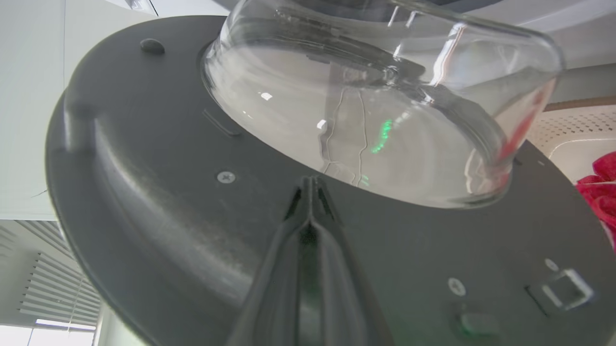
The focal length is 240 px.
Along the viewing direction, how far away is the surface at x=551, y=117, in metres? ~0.387 metres
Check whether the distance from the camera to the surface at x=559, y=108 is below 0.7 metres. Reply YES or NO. YES
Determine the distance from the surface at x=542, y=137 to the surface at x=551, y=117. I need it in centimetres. ~7.7 centimetres
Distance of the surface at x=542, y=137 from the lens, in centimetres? ~44.6 centimetres
